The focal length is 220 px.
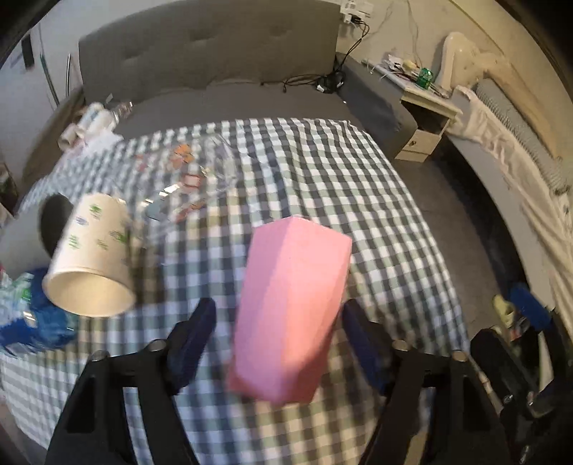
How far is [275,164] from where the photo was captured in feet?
0.70

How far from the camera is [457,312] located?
0.17 m

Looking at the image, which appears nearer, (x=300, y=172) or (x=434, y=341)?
(x=434, y=341)

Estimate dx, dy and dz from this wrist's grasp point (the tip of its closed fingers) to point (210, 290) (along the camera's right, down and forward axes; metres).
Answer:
(-0.051, -0.001, 0.028)

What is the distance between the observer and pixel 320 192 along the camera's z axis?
214 mm

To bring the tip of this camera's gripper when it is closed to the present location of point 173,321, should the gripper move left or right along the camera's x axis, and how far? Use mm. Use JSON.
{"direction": "left", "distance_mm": 77}

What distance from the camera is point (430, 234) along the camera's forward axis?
207mm

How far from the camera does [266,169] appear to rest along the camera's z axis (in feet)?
0.71

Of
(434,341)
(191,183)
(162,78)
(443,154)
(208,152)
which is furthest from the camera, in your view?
(443,154)

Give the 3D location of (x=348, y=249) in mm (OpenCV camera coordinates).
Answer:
(40, 3, 120)

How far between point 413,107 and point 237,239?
53.65 inches

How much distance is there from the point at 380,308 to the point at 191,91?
0.96 m

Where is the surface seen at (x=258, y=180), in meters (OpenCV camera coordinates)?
(-0.020, -0.065, 0.212)

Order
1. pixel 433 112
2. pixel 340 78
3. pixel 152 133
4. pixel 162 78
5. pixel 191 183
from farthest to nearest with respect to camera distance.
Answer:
pixel 433 112 → pixel 340 78 → pixel 162 78 → pixel 152 133 → pixel 191 183

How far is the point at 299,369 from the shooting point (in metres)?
0.09

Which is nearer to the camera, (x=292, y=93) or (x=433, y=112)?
(x=292, y=93)

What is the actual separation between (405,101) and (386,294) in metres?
1.08

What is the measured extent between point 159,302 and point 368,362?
0.487ft

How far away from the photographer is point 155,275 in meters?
0.16

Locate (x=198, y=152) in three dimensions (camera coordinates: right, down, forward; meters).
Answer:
(-0.091, -0.106, 0.224)

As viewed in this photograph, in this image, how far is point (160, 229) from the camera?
17.7cm

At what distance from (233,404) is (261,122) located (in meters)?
0.30

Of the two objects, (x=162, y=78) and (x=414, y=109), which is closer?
(x=162, y=78)

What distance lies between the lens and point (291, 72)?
73.7cm

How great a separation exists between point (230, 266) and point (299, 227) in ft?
0.25

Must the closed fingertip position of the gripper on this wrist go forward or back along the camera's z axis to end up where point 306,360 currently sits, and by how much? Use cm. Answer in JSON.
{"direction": "back", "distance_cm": 3.4}

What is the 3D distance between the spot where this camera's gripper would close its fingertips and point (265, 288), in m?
0.03
